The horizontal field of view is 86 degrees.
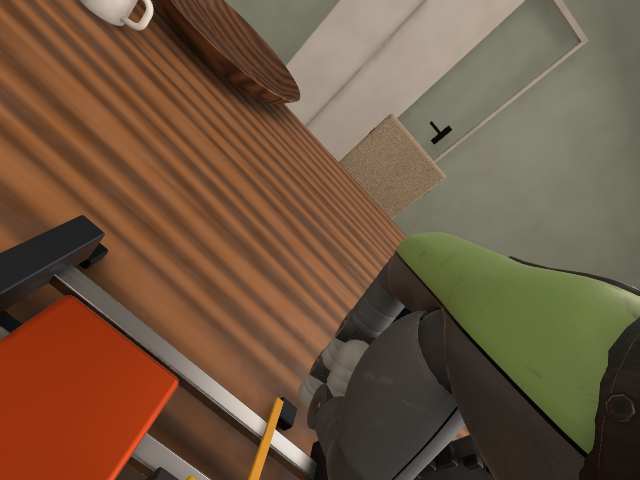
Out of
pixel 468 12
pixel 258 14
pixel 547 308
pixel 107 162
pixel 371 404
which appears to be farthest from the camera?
pixel 258 14

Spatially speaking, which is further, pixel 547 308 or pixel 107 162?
pixel 107 162

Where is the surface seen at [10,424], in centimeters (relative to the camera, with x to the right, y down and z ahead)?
(-14.1, 8.4, 15.6)

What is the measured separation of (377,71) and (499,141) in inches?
46.80

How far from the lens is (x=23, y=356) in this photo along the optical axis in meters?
0.173

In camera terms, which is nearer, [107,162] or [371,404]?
[371,404]

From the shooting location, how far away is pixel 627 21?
2.415 metres

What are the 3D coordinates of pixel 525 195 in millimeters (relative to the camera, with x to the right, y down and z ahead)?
(1831, -397, 3051)

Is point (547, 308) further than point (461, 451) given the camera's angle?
No

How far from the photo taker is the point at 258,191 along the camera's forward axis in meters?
0.600

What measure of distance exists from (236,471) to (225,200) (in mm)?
345

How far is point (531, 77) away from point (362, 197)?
2485mm

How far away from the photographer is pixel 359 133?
116.87 inches

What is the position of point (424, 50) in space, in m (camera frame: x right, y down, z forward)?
(0.798, -1.447, 2.615)

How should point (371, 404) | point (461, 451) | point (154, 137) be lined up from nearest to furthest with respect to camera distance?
point (371, 404) → point (461, 451) → point (154, 137)

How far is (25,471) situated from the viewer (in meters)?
0.150

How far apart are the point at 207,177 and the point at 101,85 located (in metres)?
0.178

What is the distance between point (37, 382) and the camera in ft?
0.562

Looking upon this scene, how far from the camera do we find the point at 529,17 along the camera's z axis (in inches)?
98.57

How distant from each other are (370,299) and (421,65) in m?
2.972

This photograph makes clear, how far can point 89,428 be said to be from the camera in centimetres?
17.5

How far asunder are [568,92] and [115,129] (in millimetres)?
3282

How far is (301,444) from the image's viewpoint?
34.9cm
